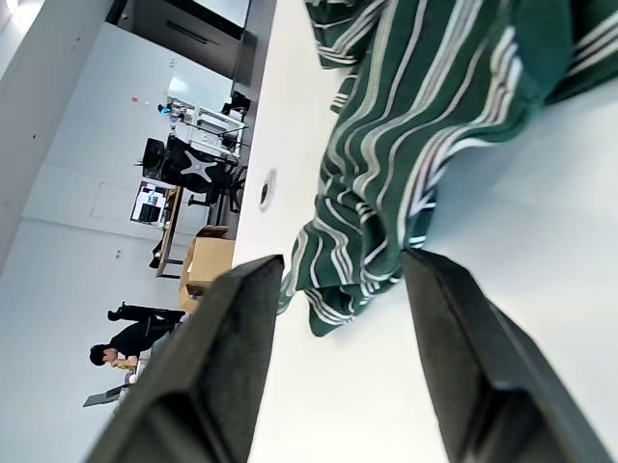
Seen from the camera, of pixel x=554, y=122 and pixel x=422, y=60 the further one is pixel x=422, y=60.
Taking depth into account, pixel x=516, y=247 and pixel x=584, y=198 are 3 cm apart.
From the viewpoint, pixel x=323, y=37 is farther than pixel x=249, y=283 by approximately 18 cm.
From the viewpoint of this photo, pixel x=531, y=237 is 12 cm away.
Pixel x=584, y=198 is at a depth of 11 cm.
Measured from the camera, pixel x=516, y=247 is 12 cm away.
